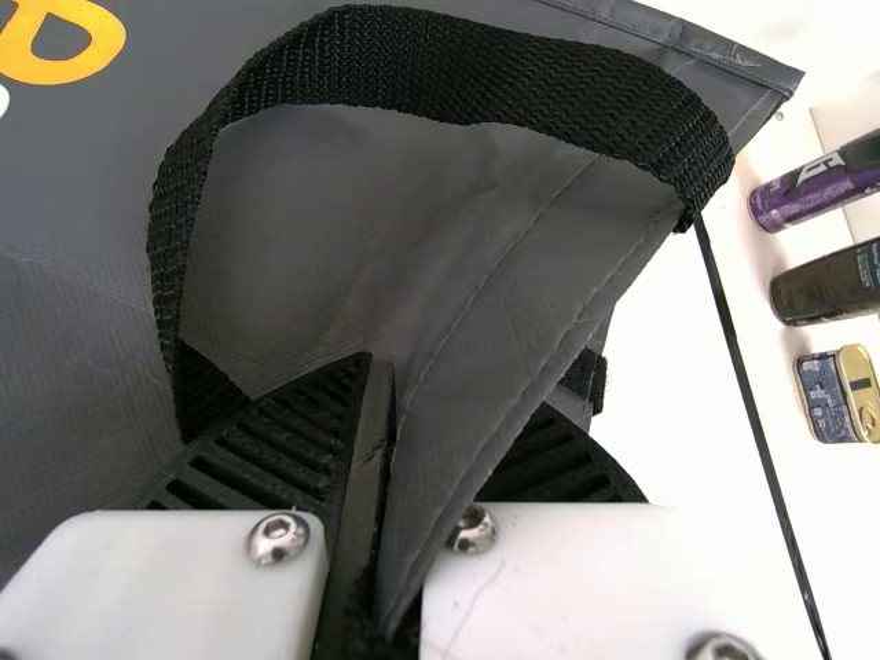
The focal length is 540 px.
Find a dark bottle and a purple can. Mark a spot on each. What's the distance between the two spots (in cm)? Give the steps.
Dark bottle: pixel (835, 288), depth ≈ 52.8 cm
Purple can: pixel (842, 178), depth ≈ 52.3 cm
Difference in the image plane ≈ 10.8 cm
Depth difference = 52.8 - 52.3 = 0.5 cm
Straight-line distance = sqrt(difference in the image plane^2 + depth difference^2) = sqrt(10.8^2 + 0.5^2) = 10.8 cm
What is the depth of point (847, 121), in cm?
69.3
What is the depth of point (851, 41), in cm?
59.3
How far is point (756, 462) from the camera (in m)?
0.510
